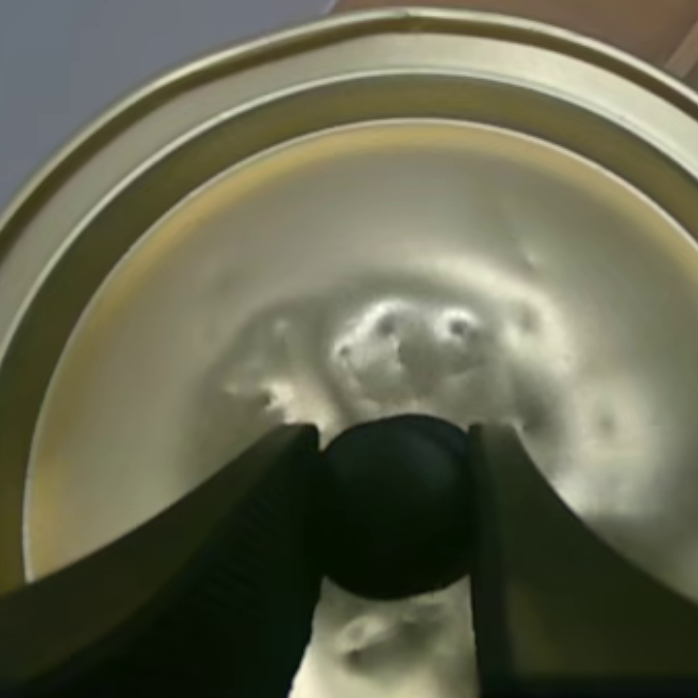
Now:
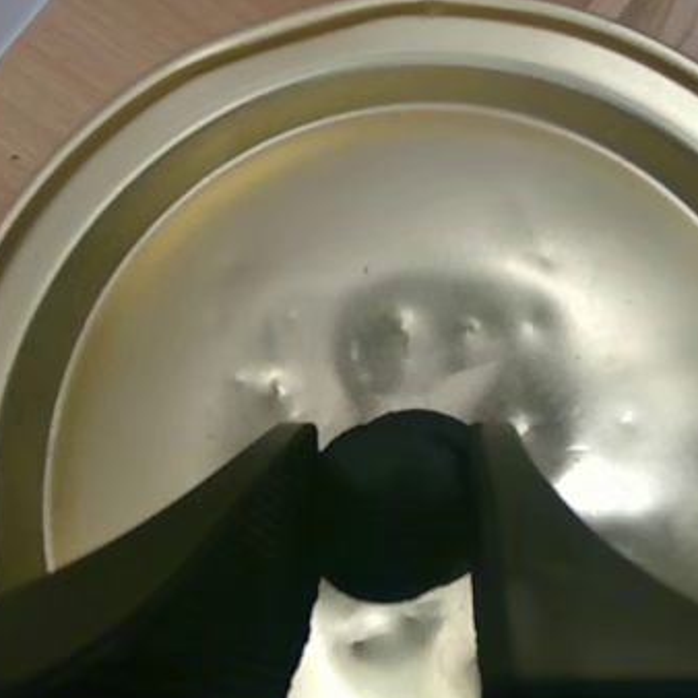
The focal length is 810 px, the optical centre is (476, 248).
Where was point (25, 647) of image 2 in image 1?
on the gripper
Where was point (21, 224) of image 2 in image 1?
moved
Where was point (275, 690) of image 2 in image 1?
on the gripper
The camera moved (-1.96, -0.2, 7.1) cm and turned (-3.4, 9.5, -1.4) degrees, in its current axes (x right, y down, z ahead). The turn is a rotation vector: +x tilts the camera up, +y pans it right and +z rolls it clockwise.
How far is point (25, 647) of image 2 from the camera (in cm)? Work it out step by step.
Match in image 1: it moves with the camera, so can't triangulate
Estimated depth ≈ 6.3 cm
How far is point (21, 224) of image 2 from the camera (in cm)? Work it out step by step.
Match in image 1: it moved, so can't triangulate
Estimated depth ≈ 13.9 cm
